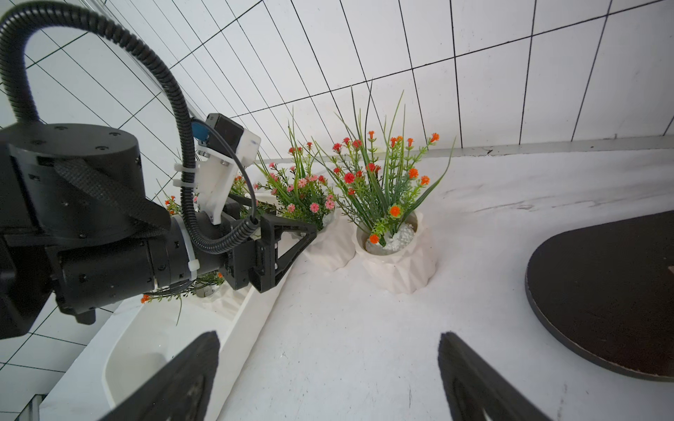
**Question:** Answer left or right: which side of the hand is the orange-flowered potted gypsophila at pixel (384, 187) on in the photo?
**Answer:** right

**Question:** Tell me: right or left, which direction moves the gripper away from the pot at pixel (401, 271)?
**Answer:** left

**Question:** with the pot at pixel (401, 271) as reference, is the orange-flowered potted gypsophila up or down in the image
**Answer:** up

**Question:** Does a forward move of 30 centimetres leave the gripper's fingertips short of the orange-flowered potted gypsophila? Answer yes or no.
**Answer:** no

